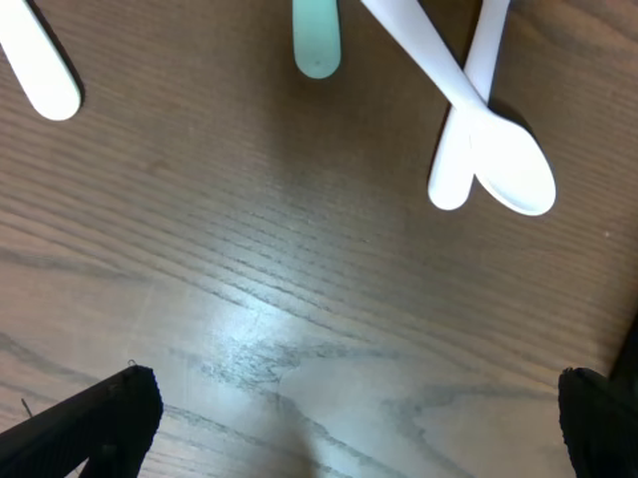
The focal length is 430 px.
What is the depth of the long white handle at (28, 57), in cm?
20.1
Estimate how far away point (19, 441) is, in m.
0.06
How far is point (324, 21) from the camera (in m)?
0.21
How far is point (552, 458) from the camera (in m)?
0.26
